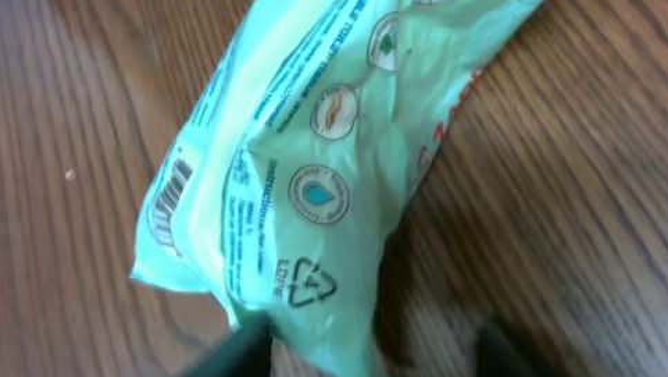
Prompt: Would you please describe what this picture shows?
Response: A crumpled pale green plastic wipes packet with printed text, round icons and a recycling symbol lies on a brown wood-grain surface, with blurry dark shapes at the bottom edge.

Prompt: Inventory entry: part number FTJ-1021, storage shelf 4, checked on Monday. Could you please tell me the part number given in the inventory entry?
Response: The part number is FTJ-1021.

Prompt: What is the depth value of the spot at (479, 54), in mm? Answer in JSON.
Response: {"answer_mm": 106}

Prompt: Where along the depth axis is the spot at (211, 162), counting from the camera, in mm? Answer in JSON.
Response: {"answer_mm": 82}

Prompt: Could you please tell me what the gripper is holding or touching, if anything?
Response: Nothing that can be clearly seen

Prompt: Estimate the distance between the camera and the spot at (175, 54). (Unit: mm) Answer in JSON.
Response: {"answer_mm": 172}

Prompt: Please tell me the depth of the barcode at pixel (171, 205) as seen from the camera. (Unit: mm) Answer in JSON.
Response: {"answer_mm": 99}

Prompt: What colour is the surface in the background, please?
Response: Brown

